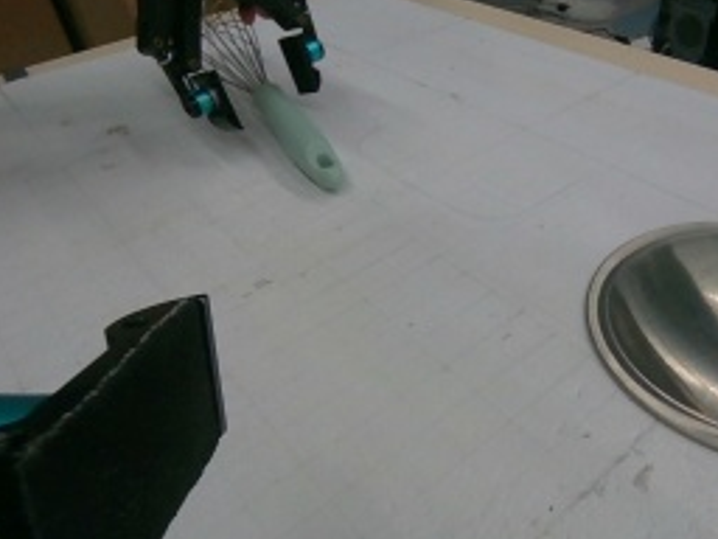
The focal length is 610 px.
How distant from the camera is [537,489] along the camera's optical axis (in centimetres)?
20.4

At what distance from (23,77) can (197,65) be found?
0.326m

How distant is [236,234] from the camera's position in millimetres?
356

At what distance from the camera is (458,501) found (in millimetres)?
206

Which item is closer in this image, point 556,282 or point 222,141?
point 556,282

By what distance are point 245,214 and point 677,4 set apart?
1545 millimetres

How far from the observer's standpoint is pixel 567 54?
49.8 centimetres

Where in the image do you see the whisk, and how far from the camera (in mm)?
[301,130], 399 mm

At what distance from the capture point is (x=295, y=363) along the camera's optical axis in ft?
0.889

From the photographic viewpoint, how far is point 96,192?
0.417 meters

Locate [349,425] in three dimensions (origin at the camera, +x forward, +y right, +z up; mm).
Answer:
(240, -3, -61)

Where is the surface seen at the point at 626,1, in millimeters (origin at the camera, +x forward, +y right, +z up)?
(2451, 1119, 1124)

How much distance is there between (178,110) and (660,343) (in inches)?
15.93

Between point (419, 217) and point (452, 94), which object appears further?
point (452, 94)

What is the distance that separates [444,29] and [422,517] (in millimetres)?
491

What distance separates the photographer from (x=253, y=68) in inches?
21.44

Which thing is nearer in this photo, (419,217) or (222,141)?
(419,217)

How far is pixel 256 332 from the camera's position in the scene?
29.0cm
